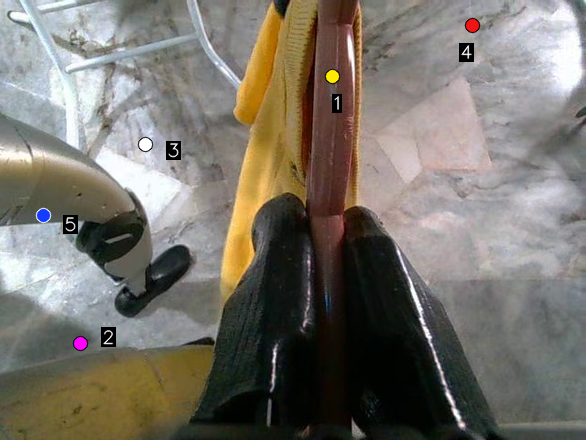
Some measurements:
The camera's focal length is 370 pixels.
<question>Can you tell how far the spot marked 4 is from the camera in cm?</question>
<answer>about 118.6 cm</answer>
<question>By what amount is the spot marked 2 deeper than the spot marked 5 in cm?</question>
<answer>about 39.5 cm</answer>
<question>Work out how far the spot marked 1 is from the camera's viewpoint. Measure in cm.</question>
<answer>about 8.0 cm</answer>
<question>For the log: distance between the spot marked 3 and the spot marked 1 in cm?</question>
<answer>about 92.2 cm</answer>
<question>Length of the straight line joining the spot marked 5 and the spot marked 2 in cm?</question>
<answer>about 51.0 cm</answer>
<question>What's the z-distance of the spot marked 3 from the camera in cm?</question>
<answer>about 90.8 cm</answer>
